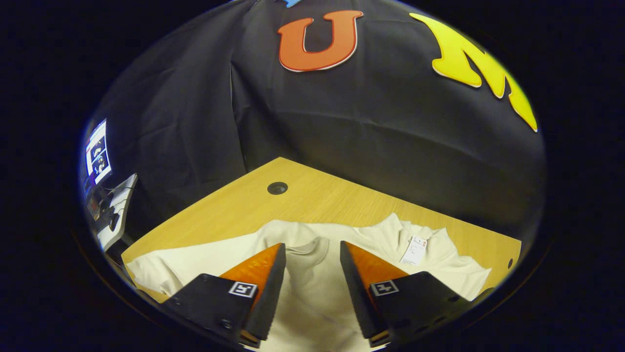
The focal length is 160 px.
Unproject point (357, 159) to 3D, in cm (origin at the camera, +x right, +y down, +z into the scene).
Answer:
(11.6, -6.3, 39.4)

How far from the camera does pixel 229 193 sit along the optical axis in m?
0.411

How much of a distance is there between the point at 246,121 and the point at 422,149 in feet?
2.172

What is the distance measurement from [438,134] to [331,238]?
322 millimetres

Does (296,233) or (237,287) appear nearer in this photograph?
(237,287)

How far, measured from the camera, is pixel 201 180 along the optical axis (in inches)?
25.91

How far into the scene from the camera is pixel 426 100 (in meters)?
0.216

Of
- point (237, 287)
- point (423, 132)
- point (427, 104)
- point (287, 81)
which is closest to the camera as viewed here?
point (237, 287)

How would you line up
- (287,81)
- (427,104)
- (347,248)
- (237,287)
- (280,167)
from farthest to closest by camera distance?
(280,167)
(287,81)
(427,104)
(347,248)
(237,287)

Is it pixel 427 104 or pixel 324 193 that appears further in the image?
pixel 324 193

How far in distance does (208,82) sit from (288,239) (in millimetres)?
750

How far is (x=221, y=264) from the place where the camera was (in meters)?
0.210

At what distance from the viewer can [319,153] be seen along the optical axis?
0.461 metres

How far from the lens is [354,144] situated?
380 millimetres

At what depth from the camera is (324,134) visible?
41.4 cm

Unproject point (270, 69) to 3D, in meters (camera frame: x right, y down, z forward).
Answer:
(-0.148, -0.434, 0.397)

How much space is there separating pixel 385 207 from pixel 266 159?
0.520 meters

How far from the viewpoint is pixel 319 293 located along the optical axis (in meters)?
0.174

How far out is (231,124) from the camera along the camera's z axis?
1.992ft

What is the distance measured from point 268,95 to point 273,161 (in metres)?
0.279

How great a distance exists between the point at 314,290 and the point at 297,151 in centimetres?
44.8

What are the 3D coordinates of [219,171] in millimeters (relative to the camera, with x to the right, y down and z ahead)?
(-463, -48, 684)

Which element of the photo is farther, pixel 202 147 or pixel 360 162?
pixel 202 147
